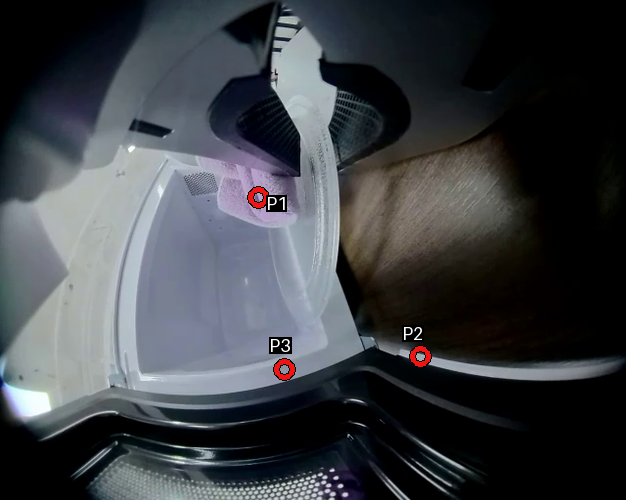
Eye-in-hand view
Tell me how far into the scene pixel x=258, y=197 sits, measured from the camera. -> That's 11.1 cm.
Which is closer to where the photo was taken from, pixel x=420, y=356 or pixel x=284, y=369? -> pixel x=420, y=356
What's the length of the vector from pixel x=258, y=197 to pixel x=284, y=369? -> Roughly 13.6 cm.
